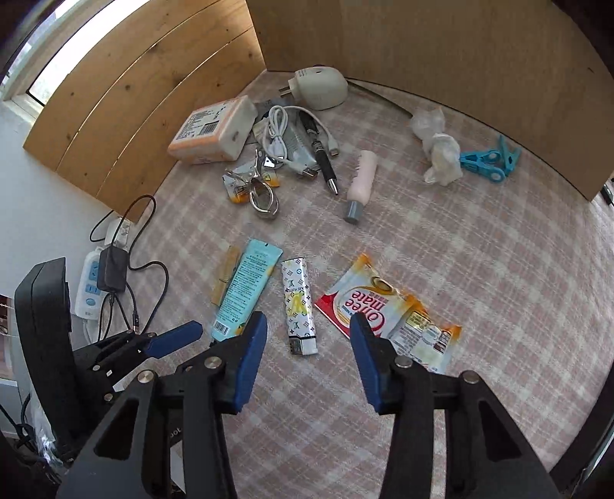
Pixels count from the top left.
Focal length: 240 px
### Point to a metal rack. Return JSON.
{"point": null}

### Find a pen and give the pixel. Return JSON.
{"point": [322, 157]}

### From the camera, how far is the pink bottle (meters)? Return JSON.
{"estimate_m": 0.192}

### Point to an orange-and-white box. Return JSON.
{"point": [213, 133]}

